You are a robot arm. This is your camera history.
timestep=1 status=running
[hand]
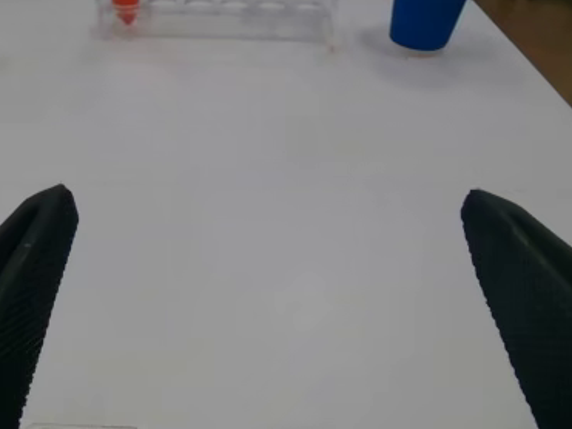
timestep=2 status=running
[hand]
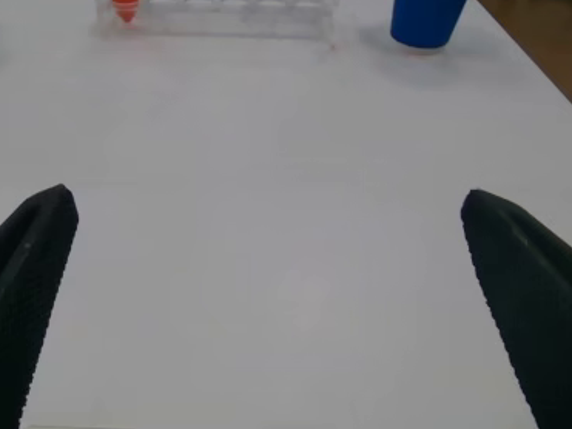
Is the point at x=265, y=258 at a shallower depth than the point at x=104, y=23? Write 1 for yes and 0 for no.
1
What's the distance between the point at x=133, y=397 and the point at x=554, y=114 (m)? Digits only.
0.408
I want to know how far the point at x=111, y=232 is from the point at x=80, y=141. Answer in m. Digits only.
0.105
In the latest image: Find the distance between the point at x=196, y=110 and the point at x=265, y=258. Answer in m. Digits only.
0.170
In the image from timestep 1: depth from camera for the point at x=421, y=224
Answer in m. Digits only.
0.338
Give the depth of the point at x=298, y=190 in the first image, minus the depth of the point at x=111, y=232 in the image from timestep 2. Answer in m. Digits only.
0.050
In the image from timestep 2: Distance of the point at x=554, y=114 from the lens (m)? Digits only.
0.449
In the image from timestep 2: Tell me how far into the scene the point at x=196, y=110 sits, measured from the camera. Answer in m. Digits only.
0.411
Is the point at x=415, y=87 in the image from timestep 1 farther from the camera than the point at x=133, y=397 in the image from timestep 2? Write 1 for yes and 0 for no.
1
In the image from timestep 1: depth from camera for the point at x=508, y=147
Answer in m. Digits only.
0.413
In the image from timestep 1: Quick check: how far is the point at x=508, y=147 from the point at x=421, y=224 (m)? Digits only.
0.128
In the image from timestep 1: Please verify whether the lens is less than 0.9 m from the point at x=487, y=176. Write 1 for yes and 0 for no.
1
